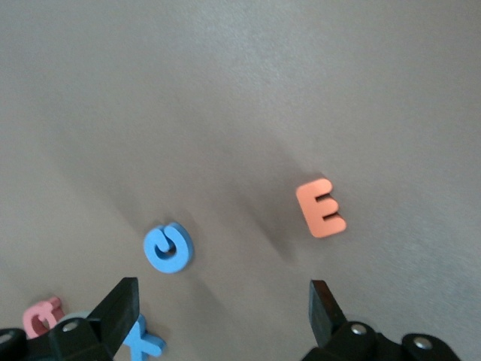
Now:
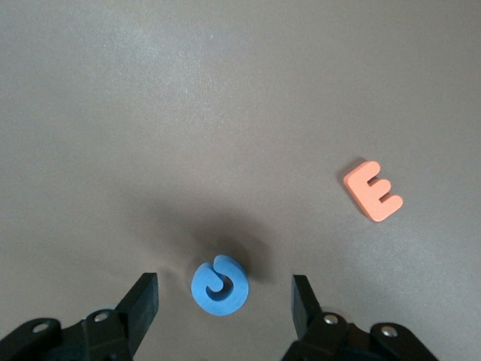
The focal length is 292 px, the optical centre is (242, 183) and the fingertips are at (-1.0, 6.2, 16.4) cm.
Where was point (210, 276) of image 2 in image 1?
[160, 237]
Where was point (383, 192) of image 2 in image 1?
[328, 212]
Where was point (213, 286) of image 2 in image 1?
[161, 246]
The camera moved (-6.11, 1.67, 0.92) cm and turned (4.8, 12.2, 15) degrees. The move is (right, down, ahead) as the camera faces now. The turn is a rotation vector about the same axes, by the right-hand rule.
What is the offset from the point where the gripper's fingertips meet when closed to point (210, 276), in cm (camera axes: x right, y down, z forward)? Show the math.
Match in image 1: (160, 237)
Lens distortion: small
Corrected for the turn = (160, 237) rotated by (-4.8, -12.2, -15) degrees = (108, 299)
Disparity in x = 108 - 210 = -102 px
Pixels from centre = 108 - 242 = -134 px
Depth = (focal length · move right - pixels from centre · move ahead) / disparity = (292 · (-6.11) - (-134) · 0.92) / (-102) = (-1784.12 - (-123.28)) / (-102) = -1660.84 / (-102) = 16.3 cm
Right of the camera = (x - centre x) · depth / focal length = (210 - 242) · 16.3 / 292 = -1.8 cm
Down from the camera = (y - centre y) · depth / focal length = (276 - 183) · 16.3 / 292 = 5.2 cm
Offset = (right, down, depth) - fingertips = (-1.8, 5.2, 16.3) - (-1.0, 6.2, 16.4) = (-0.8, -1.0, -0.1) cm
Is that point where the fingertips would close? maybe
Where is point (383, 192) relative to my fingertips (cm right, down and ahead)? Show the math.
Match in image 1: (328, 212)
Lens distortion: small
Corrected for the turn = (328, 212) rotated by (-4.8, -12.2, -15) degrees = (272, 220)
Disparity in x = 272 - 383 = -111 px
Pixels from centre = 272 - 242 = 30 px
Depth = (focal length · move right - pixels from centre · move ahead) / disparity = (292 · (-6.11) - 30 · 0.92) / (-111) = (-1784.12 - 27.6) / (-111) = -1811.72 / (-111) = 16.3 cm
Right of the camera = (x - centre x) · depth / focal length = (383 - 242) · 16.3 / 292 = 7.9 cm
Down from the camera = (y - centre y) · depth / focal length = (192 - 183) · 16.3 / 292 = 0.5 cm
Offset = (right, down, depth) - fingertips = (7.9, 0.5, 16.3) - (-1.0, 6.2, 16.4) = (8.9, -5.7, -0.1) cm
Is that point where the fingertips would close? no
